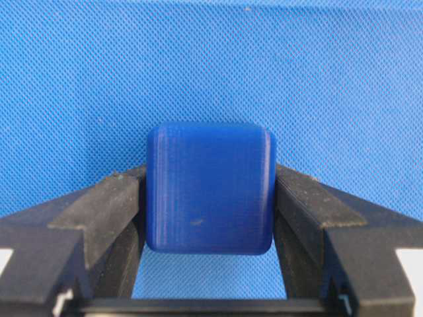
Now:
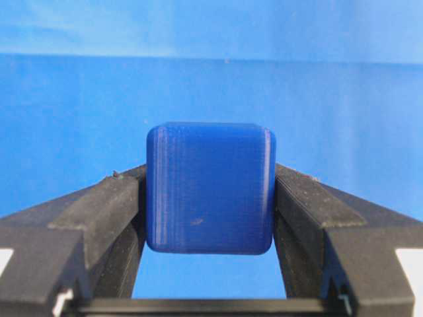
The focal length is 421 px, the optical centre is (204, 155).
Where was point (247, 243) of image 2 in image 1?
moved
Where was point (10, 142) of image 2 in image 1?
out of view
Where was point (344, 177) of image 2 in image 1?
out of view
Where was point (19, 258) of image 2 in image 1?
on the gripper
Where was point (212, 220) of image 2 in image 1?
moved
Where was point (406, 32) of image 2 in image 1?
out of view
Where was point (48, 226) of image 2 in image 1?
on the gripper
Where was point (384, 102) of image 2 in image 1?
out of view
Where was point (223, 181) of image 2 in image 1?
moved
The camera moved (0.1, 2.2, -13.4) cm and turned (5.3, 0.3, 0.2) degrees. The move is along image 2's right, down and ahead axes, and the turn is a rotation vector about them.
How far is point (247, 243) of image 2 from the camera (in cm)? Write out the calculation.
In image 1: it moved, so can't triangulate
Estimated depth: about 12.9 cm
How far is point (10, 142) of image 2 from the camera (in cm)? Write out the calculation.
In image 1: out of view, so can't triangulate
Estimated depth: about 29.7 cm
